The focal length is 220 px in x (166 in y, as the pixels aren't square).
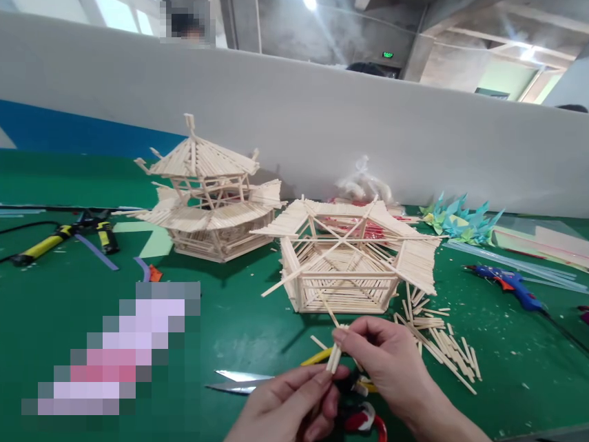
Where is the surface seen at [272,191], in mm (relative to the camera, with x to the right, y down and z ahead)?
(-42, -84, 490)

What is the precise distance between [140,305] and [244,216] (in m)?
0.199

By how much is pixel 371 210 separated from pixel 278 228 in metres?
0.181

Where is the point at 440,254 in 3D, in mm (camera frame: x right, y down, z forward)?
(340, 109, 450)

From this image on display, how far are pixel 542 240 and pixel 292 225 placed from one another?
75.0 cm

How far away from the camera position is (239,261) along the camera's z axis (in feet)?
1.480

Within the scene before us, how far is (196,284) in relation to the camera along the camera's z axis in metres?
0.403

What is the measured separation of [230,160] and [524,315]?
2.023 feet

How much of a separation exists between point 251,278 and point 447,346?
339mm

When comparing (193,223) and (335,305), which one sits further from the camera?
(193,223)

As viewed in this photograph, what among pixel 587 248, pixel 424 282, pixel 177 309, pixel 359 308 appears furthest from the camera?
pixel 587 248

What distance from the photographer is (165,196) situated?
19.14 inches

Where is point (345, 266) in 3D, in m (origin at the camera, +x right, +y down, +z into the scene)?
(0.100, 0.119, 0.420)

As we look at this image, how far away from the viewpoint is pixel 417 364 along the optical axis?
170 millimetres

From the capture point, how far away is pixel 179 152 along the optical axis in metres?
0.362

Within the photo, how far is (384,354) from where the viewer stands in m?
0.171

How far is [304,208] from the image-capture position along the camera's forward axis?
0.423 meters

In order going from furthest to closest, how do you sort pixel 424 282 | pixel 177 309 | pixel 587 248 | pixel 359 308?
pixel 587 248, pixel 177 309, pixel 359 308, pixel 424 282

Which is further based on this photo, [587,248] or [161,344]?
[587,248]

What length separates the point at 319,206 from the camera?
43.1 centimetres

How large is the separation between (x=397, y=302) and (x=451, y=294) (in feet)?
0.380

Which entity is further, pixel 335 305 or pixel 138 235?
pixel 138 235

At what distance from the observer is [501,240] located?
0.501 meters
